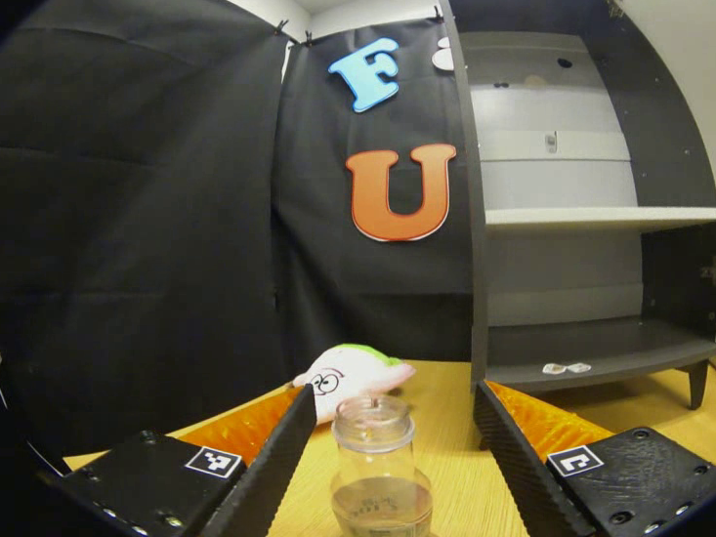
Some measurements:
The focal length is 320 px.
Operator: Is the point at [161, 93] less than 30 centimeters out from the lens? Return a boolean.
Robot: false
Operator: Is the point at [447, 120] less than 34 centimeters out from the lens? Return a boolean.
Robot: false
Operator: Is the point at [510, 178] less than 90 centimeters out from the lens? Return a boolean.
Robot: true
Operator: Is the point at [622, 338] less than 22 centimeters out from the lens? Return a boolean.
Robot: false
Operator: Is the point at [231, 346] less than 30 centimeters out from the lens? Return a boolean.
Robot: false
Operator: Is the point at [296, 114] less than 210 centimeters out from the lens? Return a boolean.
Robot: true
